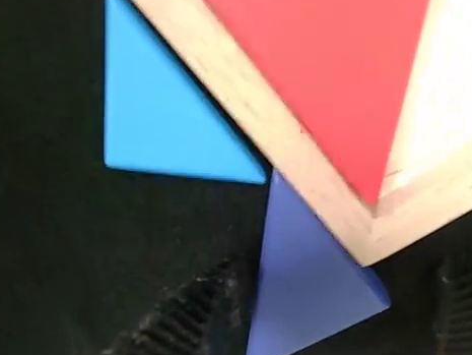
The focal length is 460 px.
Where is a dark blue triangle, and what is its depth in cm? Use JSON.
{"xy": [304, 294], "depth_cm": 12.1}
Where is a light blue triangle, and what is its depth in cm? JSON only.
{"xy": [160, 113], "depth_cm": 9.8}
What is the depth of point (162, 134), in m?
0.100
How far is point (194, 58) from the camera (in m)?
0.093
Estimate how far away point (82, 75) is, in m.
0.103
